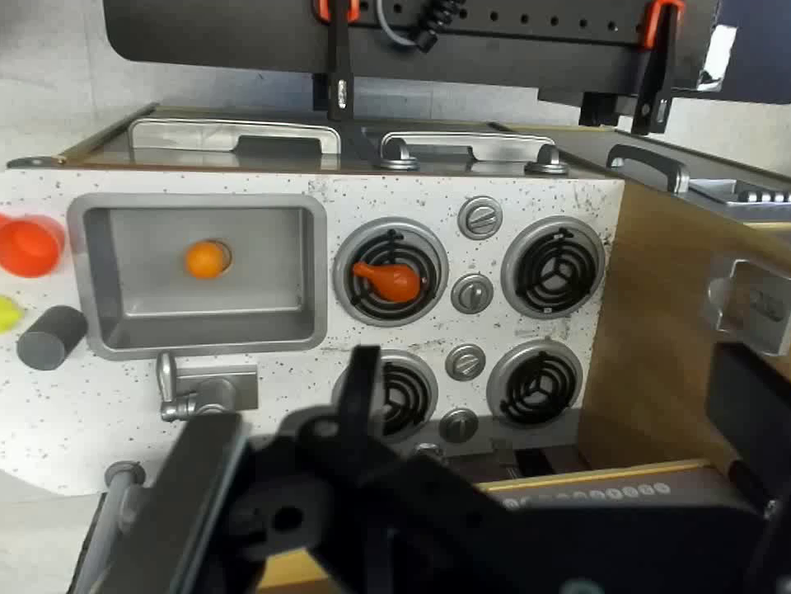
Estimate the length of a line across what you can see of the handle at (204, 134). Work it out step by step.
Actual span ≈ 24.1 cm
Endpoints: (128, 132), (340, 138)
Span in the image = √((340 − 128)² + (138 − 132)²) = 212 px
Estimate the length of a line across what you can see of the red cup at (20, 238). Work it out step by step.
Actual span ≈ 5.5 cm
Endpoints: (17, 274), (22, 217)
Span in the image = √((22 − 17)² + (274 − 217)²) = 57 px
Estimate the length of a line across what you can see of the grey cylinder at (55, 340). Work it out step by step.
Actual span ≈ 4.5 cm
Endpoints: (35, 321), (69, 354)
Span in the image = √((69 − 35)² + (354 − 321)²) = 47 px
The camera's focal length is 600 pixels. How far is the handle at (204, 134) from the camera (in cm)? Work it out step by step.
Distance from the camera = focal length × actual span / span in the image = 600 × 24.1 / 212 = 68.2 cm
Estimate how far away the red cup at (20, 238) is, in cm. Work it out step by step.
Distance from the camera = focal length × actual span / span in the image = 600 × 5.5 / 57 = 57.9 cm
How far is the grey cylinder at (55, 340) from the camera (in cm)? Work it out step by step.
Distance from the camera = focal length × actual span / span in the image = 600 × 4.5 / 47 = 57.4 cm
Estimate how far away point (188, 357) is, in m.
0.66
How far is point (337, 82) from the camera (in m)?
0.70
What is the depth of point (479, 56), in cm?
72.9
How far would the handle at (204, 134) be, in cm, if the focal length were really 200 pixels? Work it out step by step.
Distance from the camera = focal length × actual span / span in the image = 200 × 24.1 / 212 = 22.7 cm
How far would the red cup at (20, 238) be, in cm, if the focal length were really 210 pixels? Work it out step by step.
Distance from the camera = focal length × actual span / span in the image = 210 × 5.5 / 57 = 20.3 cm
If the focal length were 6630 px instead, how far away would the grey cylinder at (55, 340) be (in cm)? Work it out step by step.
Distance from the camera = focal length × actual span / span in the image = 6630 × 4.5 / 47 = 634.8 cm
